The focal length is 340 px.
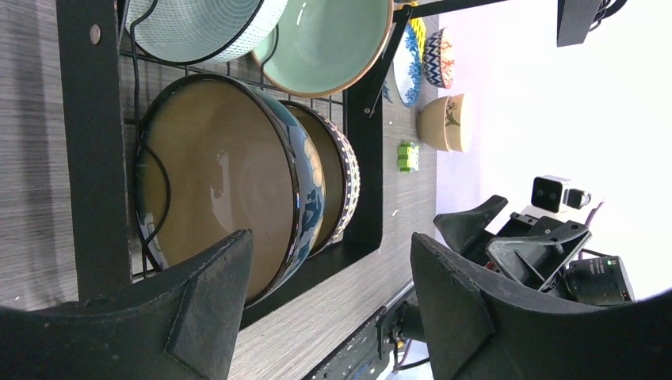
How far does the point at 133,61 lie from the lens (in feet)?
0.65

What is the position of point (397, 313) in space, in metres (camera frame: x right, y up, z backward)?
(0.112, -0.221, -0.621)

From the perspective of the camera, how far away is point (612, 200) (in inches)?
27.44

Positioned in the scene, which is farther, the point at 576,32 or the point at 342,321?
the point at 342,321

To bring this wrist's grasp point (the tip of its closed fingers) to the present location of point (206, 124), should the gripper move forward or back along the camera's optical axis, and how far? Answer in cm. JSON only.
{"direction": "forward", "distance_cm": 2.3}

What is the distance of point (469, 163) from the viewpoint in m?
0.83

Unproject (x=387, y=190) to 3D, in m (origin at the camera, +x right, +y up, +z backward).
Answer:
(0.088, 0.003, -0.580)

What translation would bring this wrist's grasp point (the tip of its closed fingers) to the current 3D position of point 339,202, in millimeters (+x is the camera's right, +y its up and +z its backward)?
(5, 12, -61)

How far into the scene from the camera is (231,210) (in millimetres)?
170

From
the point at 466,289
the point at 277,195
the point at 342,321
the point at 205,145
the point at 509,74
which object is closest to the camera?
the point at 466,289

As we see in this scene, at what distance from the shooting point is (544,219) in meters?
0.42

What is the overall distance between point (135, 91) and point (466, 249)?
0.40 meters

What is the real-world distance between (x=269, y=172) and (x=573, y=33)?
24.3 centimetres

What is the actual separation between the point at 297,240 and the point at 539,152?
770 mm

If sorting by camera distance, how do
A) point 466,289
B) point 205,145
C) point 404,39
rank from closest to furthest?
point 466,289 → point 205,145 → point 404,39

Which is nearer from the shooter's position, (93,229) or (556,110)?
(93,229)

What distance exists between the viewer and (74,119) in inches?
6.19

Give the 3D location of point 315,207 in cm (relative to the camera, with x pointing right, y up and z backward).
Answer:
(-1.0, -0.7, -16.2)

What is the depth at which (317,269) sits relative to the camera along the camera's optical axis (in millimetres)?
318

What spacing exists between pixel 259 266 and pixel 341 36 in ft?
0.67

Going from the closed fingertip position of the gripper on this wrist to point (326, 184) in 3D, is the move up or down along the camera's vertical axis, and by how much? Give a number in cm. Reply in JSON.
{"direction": "up", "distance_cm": 2.2}

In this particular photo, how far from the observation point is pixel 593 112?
69.9 centimetres

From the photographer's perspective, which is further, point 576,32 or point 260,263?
point 576,32

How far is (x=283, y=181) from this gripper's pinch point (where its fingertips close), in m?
0.03

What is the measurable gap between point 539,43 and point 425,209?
1.423ft

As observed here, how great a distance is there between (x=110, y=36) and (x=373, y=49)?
0.17m

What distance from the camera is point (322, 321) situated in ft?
1.38
